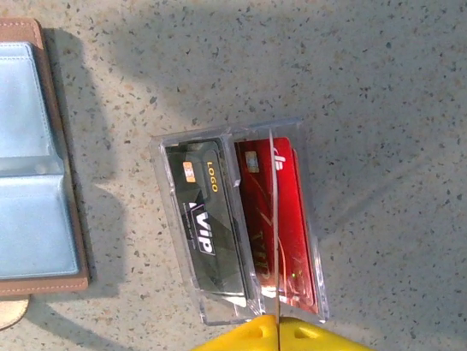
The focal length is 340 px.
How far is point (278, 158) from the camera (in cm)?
15.0
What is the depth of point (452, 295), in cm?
24.6
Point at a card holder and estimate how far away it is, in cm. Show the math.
Position in the image: (29, 171)
Endpoints: (45, 45), (45, 293)
Apparent size = 293 − 45 = 248 px
Actual size ≈ 14.9 cm
Distance = focal length × actual size / apparent size = 340 × 14.9 / 248 = 20.4 cm
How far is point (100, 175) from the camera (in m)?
0.204
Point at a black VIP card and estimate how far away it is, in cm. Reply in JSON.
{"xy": [205, 223], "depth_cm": 18.2}
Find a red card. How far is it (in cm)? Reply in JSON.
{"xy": [295, 223], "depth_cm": 15.6}
